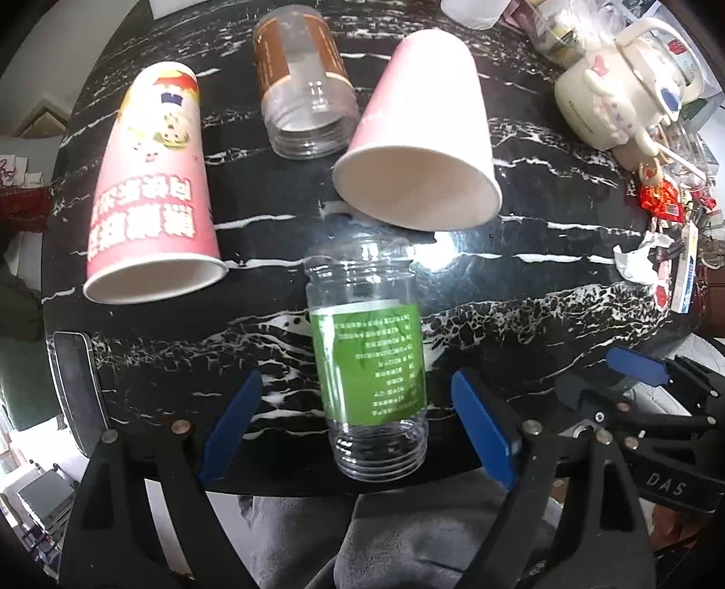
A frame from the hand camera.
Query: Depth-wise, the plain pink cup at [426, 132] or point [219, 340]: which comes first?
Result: the plain pink cup at [426, 132]
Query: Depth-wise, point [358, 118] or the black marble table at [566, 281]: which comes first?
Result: point [358, 118]
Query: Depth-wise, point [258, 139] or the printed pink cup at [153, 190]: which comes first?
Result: the printed pink cup at [153, 190]
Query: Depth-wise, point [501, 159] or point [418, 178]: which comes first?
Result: point [418, 178]
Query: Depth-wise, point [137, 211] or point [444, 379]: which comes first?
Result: point [137, 211]
